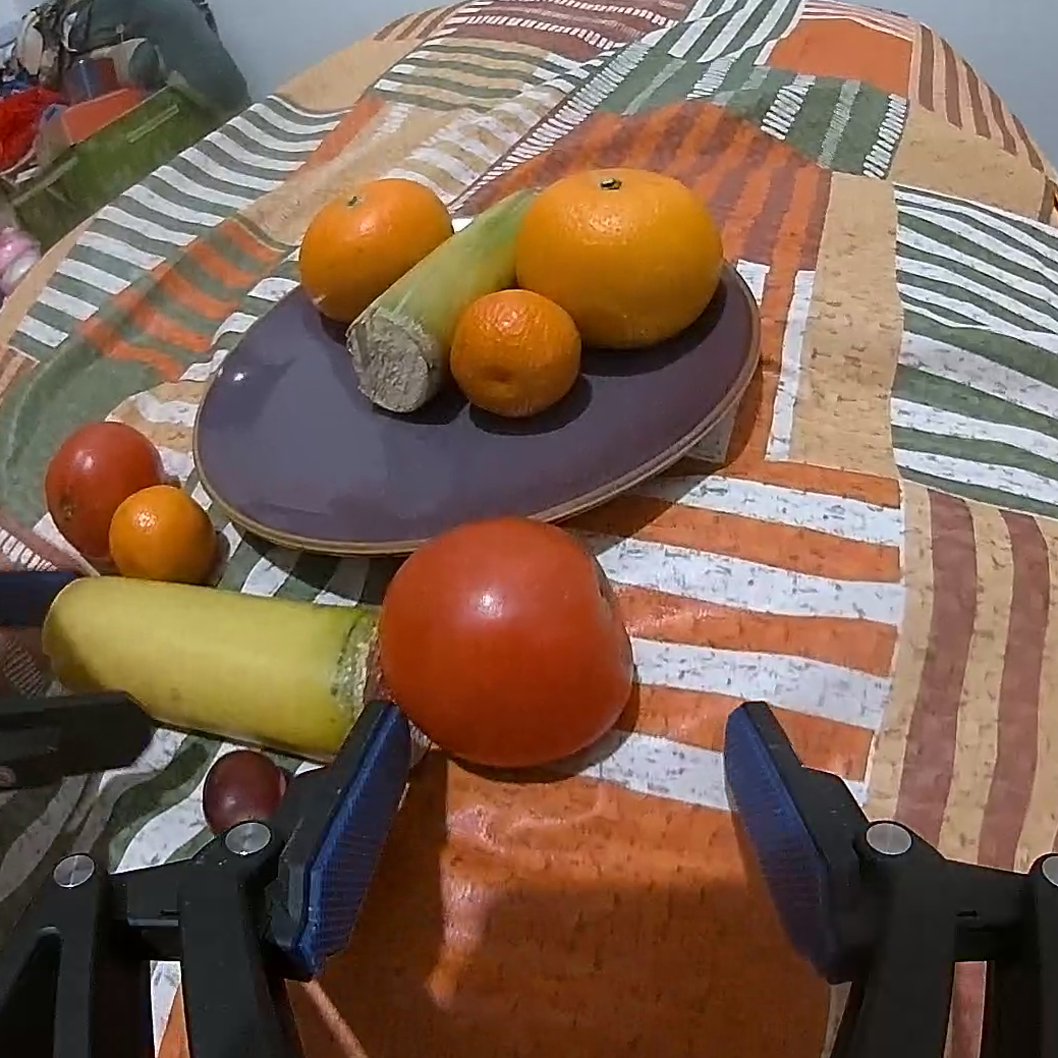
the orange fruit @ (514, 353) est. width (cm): 3.6
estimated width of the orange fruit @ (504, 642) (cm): 4.6
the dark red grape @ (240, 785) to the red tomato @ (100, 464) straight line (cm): 11.9
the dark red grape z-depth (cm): 10.7
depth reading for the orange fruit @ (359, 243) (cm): 19.5
